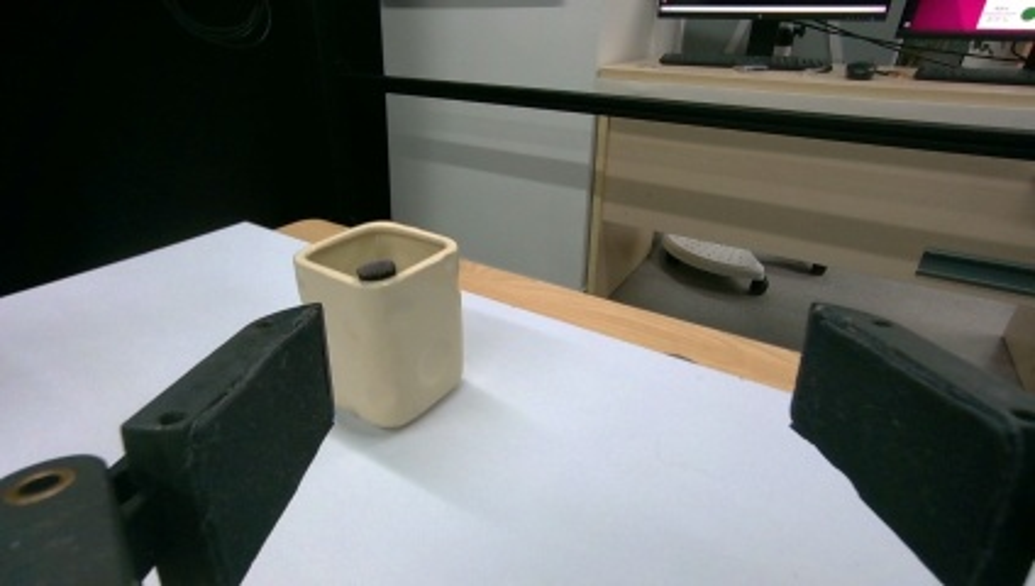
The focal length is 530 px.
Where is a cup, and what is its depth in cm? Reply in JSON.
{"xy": [379, 272], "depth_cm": 28.4}
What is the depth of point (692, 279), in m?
1.947
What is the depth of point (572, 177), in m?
1.523
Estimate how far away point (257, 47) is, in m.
1.271
